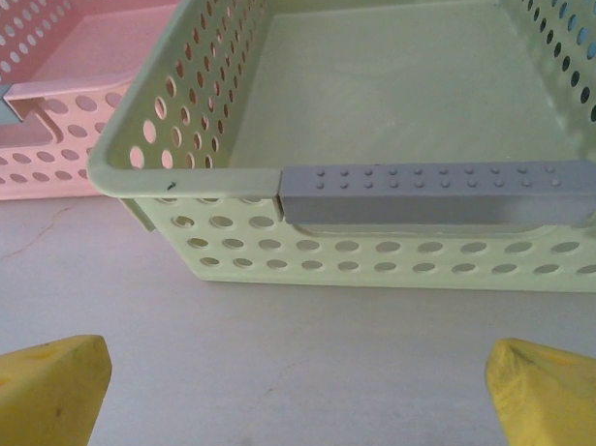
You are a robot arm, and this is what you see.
What distance separates pixel (231, 143) from the camera? Tell me briefly.
Answer:
The camera is separated from pixel (231, 143) by 0.230 metres.
If I'm looking through this camera, how far away is the green basket seen at (371, 94)? Use a full sentence.
Answer:
From where the picture was taken, the green basket seen at (371, 94) is about 0.248 metres away.
Estimate the distance that separates the grey handle seen at (439, 191) and the green basket seen at (371, 94). Use a full sentence.
Answer:
In the real scene, the grey handle seen at (439, 191) and the green basket seen at (371, 94) are separated by 0.169 metres, point to point.
